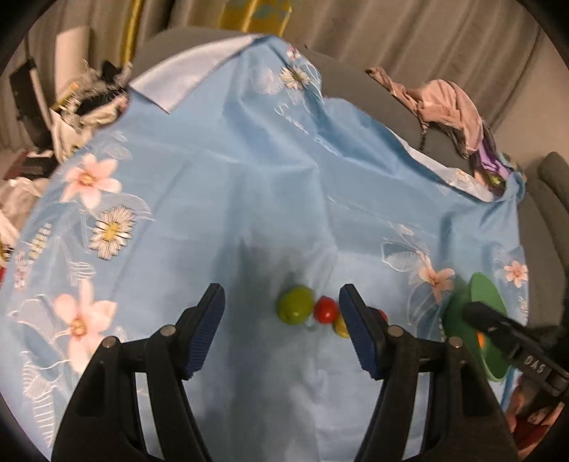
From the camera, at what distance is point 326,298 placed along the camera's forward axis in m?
0.224

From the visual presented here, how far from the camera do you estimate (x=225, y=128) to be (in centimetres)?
34.3

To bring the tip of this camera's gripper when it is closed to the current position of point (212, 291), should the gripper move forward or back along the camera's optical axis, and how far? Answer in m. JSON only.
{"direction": "back", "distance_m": 0.028}

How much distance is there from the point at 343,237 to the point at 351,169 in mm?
227

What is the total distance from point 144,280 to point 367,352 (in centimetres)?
20.4

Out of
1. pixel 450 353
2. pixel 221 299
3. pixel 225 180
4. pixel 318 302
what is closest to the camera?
pixel 450 353

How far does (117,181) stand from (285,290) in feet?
0.870

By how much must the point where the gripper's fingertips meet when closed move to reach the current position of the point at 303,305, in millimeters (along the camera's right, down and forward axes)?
(18, 35, 69)

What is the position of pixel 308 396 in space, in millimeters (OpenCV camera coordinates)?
(23, 159, 168)

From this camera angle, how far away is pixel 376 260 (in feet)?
0.875

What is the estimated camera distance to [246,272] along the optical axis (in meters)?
0.208

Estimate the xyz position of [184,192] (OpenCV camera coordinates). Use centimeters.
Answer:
(-13.2, -5.2, 25.9)

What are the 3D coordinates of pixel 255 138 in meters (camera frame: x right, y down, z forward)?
(-0.046, -0.148, 0.320)

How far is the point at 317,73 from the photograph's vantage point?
33.1 cm

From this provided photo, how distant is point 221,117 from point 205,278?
11.60 inches

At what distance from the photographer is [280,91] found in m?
0.365

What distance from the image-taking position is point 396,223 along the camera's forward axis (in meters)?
0.370

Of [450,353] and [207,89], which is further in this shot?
[207,89]

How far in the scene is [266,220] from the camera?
251mm

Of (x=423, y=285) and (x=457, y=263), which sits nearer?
(x=423, y=285)

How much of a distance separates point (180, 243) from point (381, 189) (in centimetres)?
40.1

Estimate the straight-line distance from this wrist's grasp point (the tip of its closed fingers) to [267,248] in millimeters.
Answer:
96

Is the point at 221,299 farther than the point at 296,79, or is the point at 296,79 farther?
the point at 296,79

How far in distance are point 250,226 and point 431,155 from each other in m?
0.553

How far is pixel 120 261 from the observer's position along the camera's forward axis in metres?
0.180

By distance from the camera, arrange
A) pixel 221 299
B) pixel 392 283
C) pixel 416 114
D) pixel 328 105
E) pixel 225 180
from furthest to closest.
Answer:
pixel 416 114, pixel 328 105, pixel 225 180, pixel 392 283, pixel 221 299

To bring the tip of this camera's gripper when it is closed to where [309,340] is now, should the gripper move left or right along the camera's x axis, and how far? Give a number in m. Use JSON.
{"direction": "right", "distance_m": 0.026}
